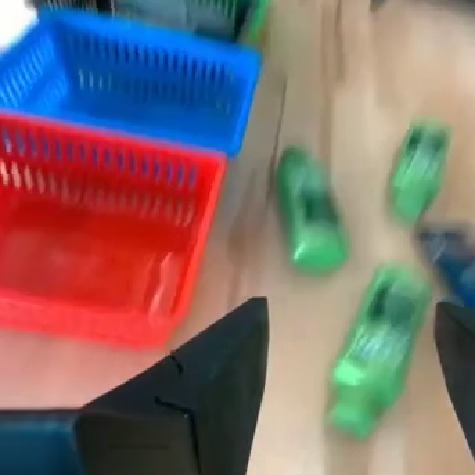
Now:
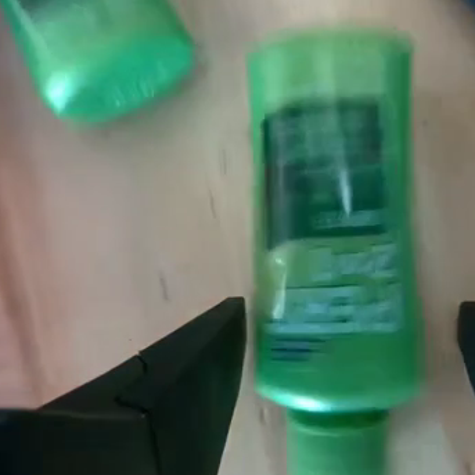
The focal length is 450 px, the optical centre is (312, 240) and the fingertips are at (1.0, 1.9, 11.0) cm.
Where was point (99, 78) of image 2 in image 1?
[311, 252]
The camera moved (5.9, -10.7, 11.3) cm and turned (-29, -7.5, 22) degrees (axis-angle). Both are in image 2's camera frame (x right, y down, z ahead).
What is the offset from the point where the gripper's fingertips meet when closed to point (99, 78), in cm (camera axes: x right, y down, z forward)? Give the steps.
Same point in image 1: (311, 252)
Lens distortion: small
Without the rotation = (311, 252) rotated by (29, 7.5, -22) degrees = (331, -2)
Parallax in x = 331 - 99 = 232 px
Pixels from centre = 331 - 312 = 19 px
Depth = (focal length · move right - pixels from centre · move ahead) / parallax = (450 · 5.9 - 19 · 11.3) / 232 = (2655 - 214.7) / 232 = 2440.3 / 232 = 10.5 cm
Right of the camera = (x - centre x) · depth / focal length = (99 - 312) · 10.5 / 450 = -5.0 cm
Down from the camera = (y - centre y) · depth / focal length = (78 - 240) · 10.5 / 450 = -3.8 cm
Offset = (right, down, depth) - fingertips = (-5.0, -3.8, 10.5) - (1.0, 1.9, 11.0) = (-6.0, -5.7, -0.5) cm
Between the fingers? no
